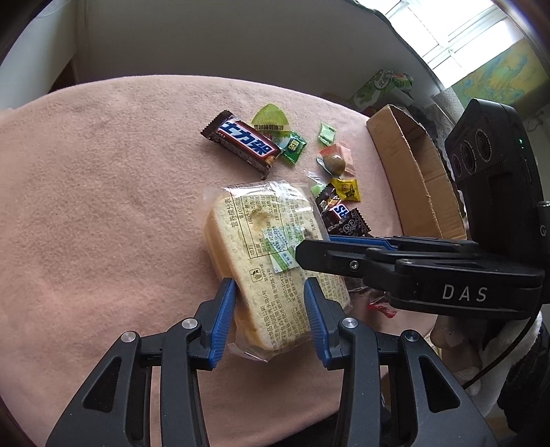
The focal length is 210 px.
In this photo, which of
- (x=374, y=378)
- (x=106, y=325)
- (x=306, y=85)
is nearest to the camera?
(x=374, y=378)

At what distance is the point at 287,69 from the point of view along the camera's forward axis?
2.034 feet

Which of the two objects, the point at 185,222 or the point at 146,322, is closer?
the point at 146,322

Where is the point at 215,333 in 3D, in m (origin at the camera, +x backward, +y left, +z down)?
(-0.073, 0.022, 0.041)

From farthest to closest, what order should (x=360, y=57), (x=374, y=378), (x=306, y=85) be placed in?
(x=306, y=85) > (x=360, y=57) > (x=374, y=378)

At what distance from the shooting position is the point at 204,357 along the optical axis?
63 mm

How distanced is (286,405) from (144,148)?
0.265m

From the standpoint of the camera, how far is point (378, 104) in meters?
0.714

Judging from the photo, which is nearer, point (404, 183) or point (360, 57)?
point (404, 183)

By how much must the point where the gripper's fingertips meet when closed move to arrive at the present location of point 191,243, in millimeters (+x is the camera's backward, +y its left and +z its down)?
(-23, 61, -23)

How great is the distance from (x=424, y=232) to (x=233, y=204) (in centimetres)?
25.6

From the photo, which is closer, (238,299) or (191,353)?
(191,353)

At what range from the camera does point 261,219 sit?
5.19 inches

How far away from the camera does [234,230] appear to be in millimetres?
123

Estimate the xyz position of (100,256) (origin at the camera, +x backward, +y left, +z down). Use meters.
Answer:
(-0.120, 0.127, 0.021)

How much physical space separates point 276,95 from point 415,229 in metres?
0.267

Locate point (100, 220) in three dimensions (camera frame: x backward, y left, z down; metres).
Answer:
(-0.125, 0.133, -0.006)

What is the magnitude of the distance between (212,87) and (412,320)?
41.5 cm

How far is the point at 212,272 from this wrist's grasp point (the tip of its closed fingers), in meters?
0.050

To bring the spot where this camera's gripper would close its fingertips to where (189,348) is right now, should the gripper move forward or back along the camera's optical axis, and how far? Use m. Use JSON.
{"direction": "back", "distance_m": 0.065}

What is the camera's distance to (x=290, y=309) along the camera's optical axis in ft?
0.394

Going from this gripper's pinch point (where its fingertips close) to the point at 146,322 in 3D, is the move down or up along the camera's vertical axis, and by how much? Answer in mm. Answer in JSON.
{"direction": "down", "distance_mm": 32}

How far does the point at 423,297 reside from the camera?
0.064 metres

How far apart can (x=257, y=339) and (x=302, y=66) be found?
0.842m

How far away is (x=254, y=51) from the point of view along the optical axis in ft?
1.685

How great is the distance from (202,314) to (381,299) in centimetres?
17.7

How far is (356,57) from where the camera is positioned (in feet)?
1.844
